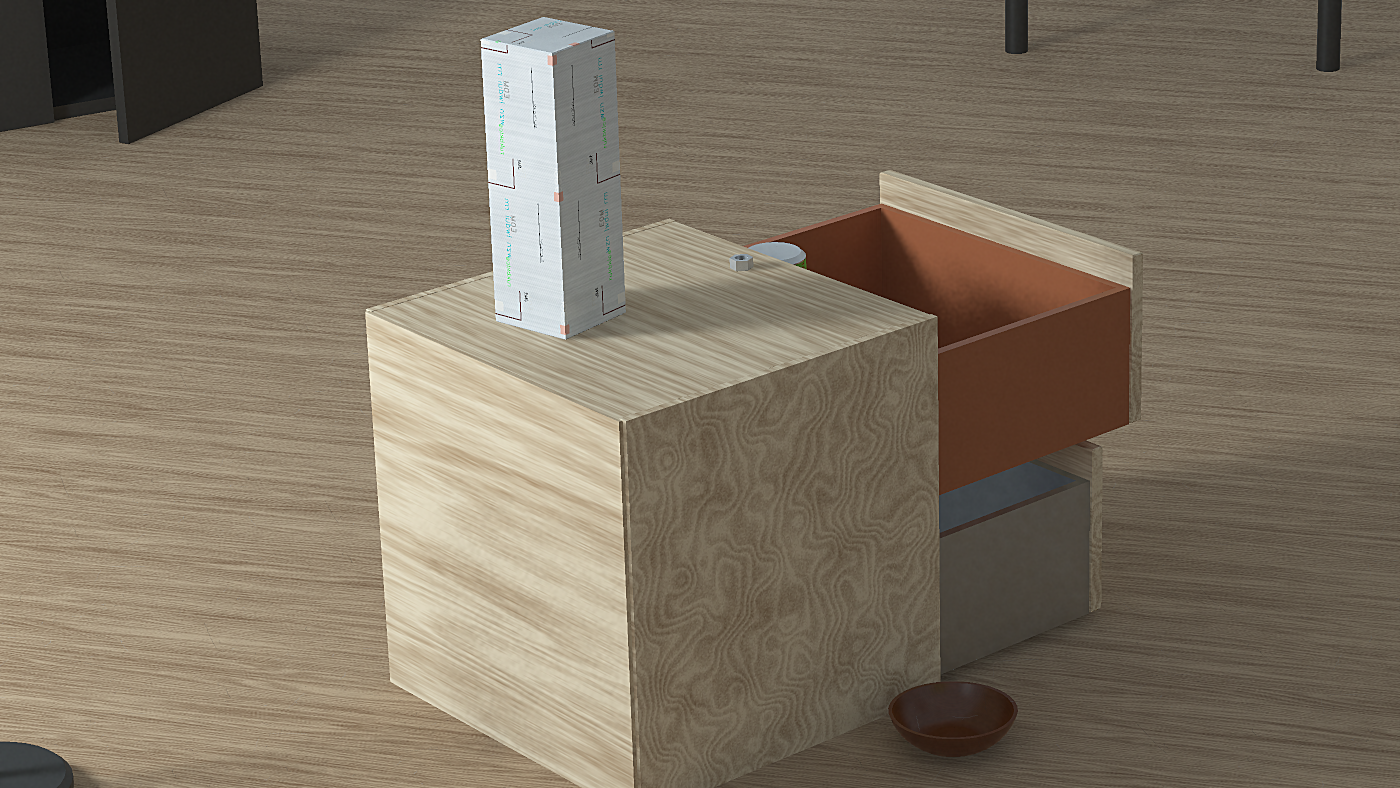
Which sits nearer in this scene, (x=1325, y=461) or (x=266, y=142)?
(x=1325, y=461)

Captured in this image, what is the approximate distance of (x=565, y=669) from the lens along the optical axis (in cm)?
279.2

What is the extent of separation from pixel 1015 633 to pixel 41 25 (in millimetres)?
1820

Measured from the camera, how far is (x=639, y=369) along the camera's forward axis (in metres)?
2.748

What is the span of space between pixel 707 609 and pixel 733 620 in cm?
3.0

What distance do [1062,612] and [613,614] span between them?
1.559 feet

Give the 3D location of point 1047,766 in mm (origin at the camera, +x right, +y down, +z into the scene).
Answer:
(262, 281, 2826)

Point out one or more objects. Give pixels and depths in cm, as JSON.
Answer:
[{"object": "box", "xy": [554, 176], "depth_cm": 276.3}, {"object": "nut", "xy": [741, 262], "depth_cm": 293.7}]

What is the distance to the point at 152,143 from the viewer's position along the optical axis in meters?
4.342

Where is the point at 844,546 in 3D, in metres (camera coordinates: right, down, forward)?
(0.109, 0.115, 2.832)

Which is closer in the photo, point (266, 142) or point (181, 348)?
point (181, 348)

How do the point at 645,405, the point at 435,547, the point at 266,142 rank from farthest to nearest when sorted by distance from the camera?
the point at 266,142
the point at 435,547
the point at 645,405

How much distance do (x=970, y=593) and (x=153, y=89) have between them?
1.714m

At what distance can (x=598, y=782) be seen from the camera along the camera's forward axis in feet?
9.178

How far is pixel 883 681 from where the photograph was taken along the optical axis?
290.1 cm

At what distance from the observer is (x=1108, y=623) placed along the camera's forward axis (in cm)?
305.6

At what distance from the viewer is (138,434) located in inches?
137.98

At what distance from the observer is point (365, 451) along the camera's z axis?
11.315ft
